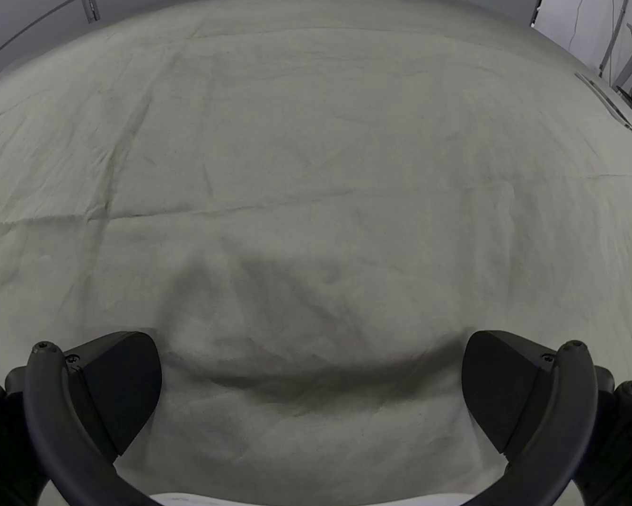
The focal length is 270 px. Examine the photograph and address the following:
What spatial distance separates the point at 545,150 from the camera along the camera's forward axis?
5.19 inches

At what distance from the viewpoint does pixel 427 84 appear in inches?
6.02

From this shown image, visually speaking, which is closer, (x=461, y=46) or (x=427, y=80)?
(x=427, y=80)

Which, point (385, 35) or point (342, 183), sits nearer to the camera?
point (342, 183)

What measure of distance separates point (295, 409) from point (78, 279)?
0.10 metres

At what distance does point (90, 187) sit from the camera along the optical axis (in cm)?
10.5

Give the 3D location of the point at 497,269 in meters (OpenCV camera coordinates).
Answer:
(0.074, 0.009, 0.095)

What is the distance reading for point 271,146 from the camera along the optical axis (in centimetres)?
11.8

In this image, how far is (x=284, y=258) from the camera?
0.311 feet

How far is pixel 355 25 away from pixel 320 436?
319 mm

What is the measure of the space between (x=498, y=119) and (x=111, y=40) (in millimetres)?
477

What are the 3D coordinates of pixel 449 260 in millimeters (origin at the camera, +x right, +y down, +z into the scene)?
(51, 4, 96)

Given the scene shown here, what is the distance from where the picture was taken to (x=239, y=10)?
0.24 meters

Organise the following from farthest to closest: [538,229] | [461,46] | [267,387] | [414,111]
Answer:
[461,46] > [414,111] > [538,229] > [267,387]

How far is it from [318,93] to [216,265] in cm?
11.5

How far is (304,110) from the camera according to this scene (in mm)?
131

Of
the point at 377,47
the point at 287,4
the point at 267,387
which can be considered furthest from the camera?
the point at 287,4

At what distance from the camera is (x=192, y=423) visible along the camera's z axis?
0.07 m

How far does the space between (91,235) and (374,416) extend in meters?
0.13

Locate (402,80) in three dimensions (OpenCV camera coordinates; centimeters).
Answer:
(6.1, -11.6, 15.2)

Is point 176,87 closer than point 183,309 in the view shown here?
No

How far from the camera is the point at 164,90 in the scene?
0.467ft
